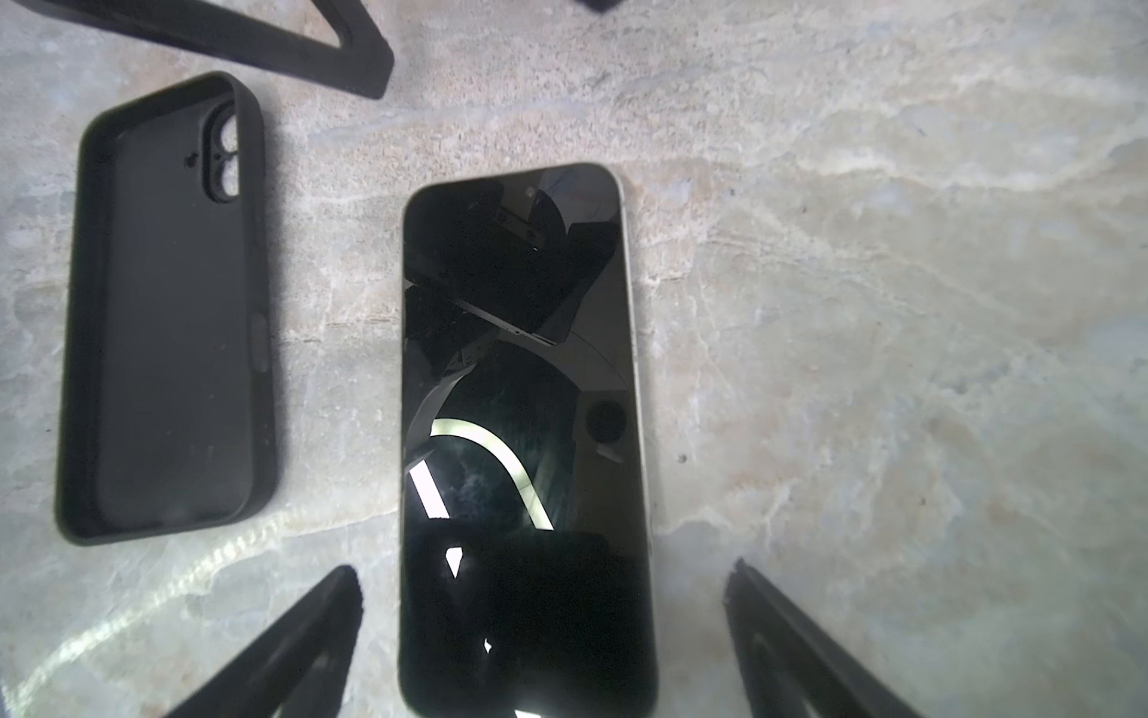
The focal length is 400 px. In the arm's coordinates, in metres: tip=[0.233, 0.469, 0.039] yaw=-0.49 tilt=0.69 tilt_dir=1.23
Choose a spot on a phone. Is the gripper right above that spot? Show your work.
Phone: pixel (524, 607)
Going straight down, the gripper lands at: (548, 567)
Gap right in the image ≈ -0.007 m
Gap up in the image ≈ -0.010 m
Image right, in the arm's axes = (cos(yaw), sin(yaw)) = (cos(-0.49), sin(-0.49)) = (0.882, -0.471)
Image up, in the arm's axes = (-sin(yaw), cos(yaw)) = (0.471, 0.882)
Move = gap right * image right + gap up * image up = -0.007 * (0.882, -0.471) + (-0.010) * (0.471, 0.882) = (-0.011, -0.006) m
Target = tip + move = (0.233, 0.469) + (-0.011, -0.006) = (0.222, 0.463) m
Length of the move = sqrt((-0.011)^2 + (-0.006)^2) = 0.013 m
Lined up (within 0.02 m)? 0.013 < 0.02, so yes
